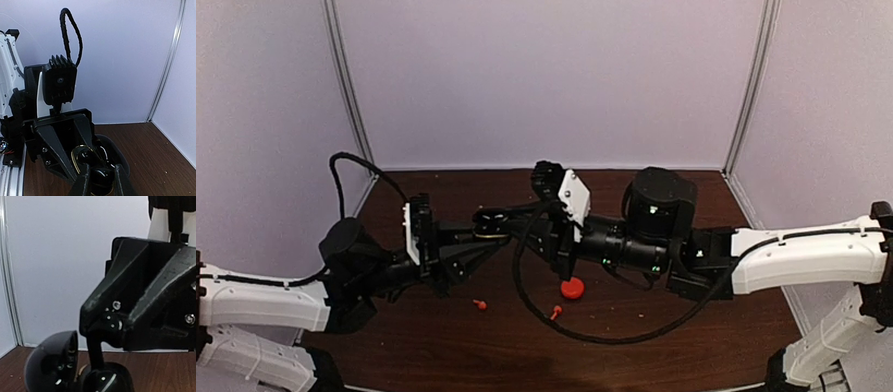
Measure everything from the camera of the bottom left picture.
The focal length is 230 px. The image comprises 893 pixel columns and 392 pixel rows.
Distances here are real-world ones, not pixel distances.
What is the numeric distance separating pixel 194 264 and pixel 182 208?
0.041m

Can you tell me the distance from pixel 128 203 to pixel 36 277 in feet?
1.480

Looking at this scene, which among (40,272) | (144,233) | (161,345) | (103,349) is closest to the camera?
(161,345)

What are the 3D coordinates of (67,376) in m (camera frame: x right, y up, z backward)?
(-0.011, -0.031, -0.081)

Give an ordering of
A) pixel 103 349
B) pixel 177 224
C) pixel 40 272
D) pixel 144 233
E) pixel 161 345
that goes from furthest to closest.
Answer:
1. pixel 40 272
2. pixel 103 349
3. pixel 144 233
4. pixel 177 224
5. pixel 161 345

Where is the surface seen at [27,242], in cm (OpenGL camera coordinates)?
(-28.0, 20.2, -85.9)

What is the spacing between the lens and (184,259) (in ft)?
0.390

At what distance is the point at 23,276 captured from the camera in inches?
35.29

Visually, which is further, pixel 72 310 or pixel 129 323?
pixel 72 310

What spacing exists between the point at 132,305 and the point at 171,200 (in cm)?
7.2

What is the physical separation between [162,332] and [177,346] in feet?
0.069

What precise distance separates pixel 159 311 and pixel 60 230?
76.8 cm

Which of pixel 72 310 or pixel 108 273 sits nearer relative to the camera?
pixel 108 273

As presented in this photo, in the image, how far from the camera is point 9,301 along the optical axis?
0.918 meters

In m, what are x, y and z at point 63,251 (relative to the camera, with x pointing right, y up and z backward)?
(-0.126, 0.158, -0.823)

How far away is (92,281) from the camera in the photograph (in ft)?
2.678

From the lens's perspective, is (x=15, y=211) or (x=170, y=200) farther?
(x=15, y=211)

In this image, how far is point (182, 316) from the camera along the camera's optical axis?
134 millimetres

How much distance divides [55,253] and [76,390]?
79.8 cm

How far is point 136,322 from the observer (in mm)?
89

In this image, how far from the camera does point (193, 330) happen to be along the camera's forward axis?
0.441 ft

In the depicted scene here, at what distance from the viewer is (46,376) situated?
0.250 ft

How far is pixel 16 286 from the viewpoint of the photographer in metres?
0.915
